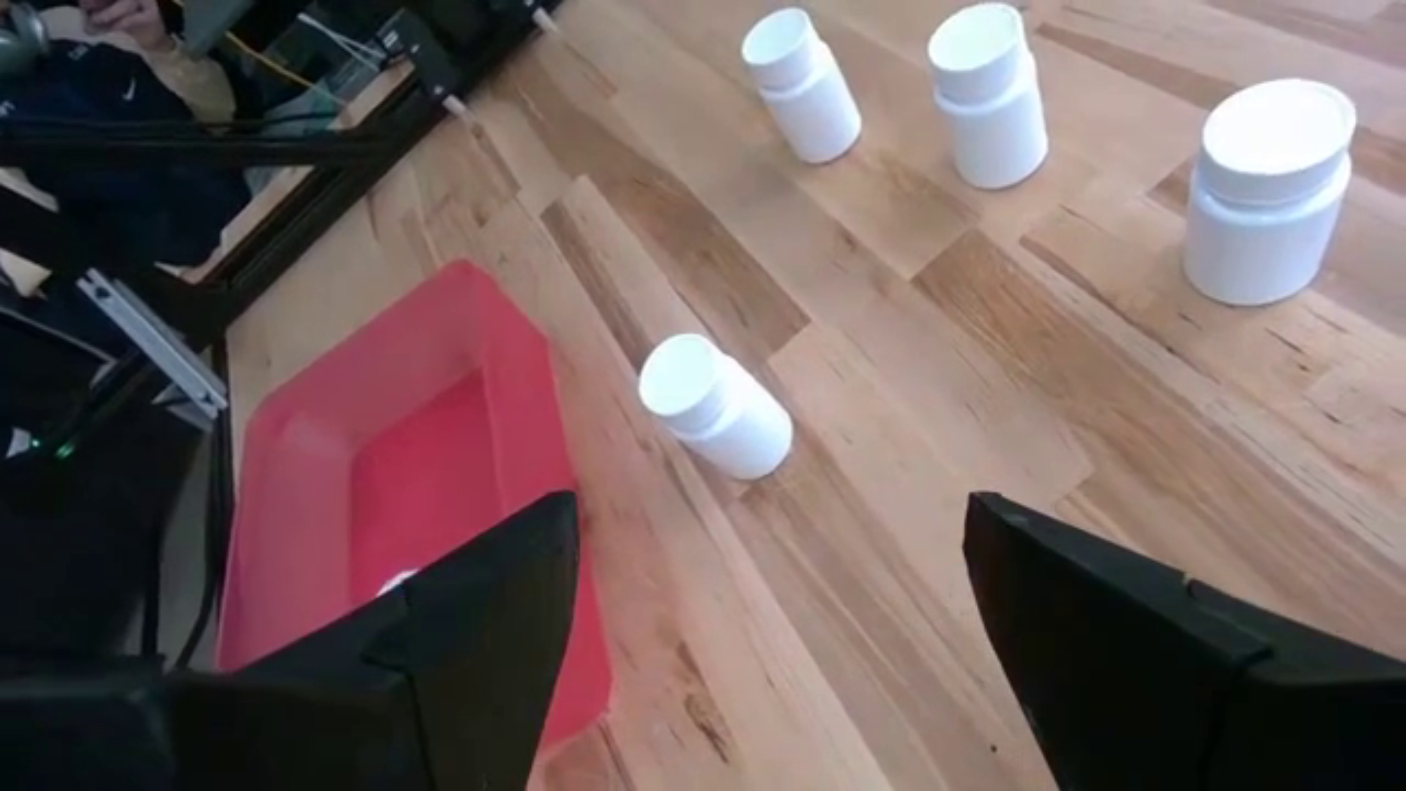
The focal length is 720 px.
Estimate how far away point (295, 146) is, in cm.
60.8
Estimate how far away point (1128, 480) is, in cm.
25.0
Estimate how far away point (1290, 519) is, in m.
0.223
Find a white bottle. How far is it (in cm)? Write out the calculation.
Location: (715, 407)
Endpoints: (685, 442), (746, 373)
Size in the image = sqrt((746 - 685)^2 + (442 - 373)^2) = 92 px
True size: about 3.7 cm
Depth = focal length * true size / size in the image = 720 * 3.7 / 92 = 29.0 cm
